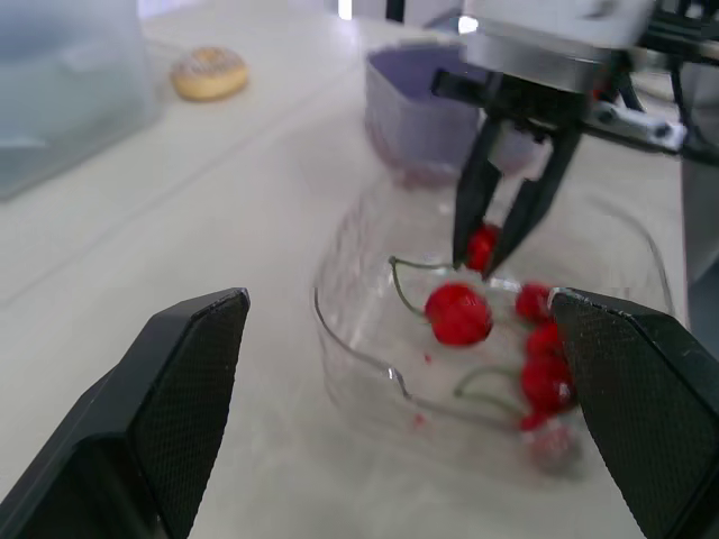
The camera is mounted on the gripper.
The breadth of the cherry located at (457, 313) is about 1.0 inches.
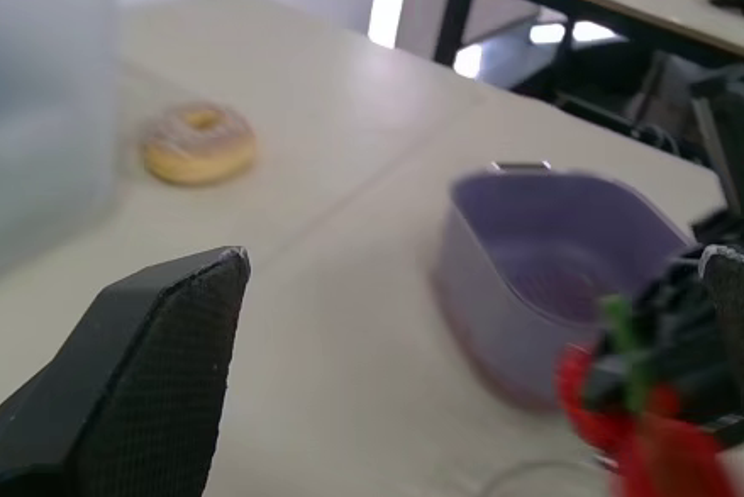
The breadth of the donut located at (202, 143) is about 3.2 inches.
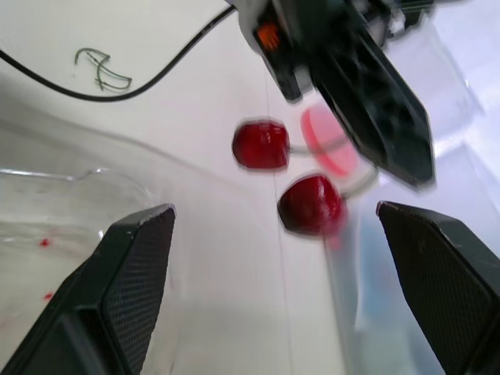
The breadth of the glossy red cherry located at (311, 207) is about 1.1 inches.
